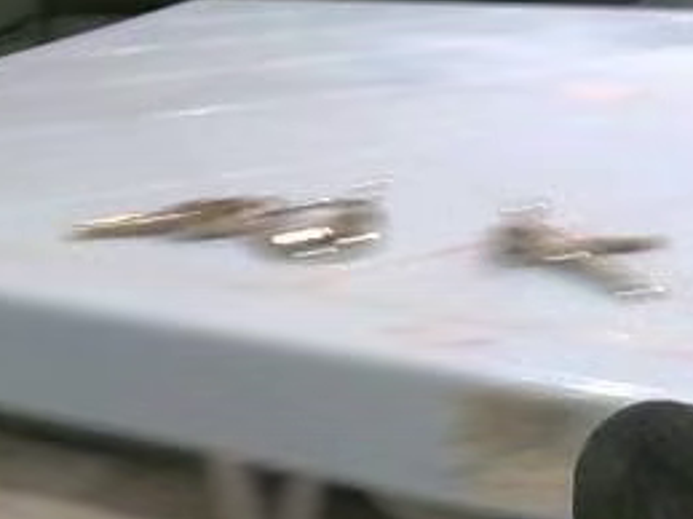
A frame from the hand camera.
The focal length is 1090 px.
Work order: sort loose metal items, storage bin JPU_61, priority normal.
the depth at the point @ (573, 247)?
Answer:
378 mm
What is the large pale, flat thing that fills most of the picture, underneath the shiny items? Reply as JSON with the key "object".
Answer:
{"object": "table"}
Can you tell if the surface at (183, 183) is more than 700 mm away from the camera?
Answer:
No
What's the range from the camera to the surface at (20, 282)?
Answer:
333 mm
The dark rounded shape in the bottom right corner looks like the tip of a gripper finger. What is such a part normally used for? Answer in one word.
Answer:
Gripping
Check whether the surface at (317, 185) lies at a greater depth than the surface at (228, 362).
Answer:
Yes
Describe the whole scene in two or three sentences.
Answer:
Two clusters of brownish, shiny, metallic-looking items lie apart on a pale grey-white tabletop. A dark rounded shape pokes into the bottom right corner. The picture is blurry, so the fine details of the items are hard to make out.
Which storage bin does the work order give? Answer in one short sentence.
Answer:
The work order gives storage bin JPU_61.
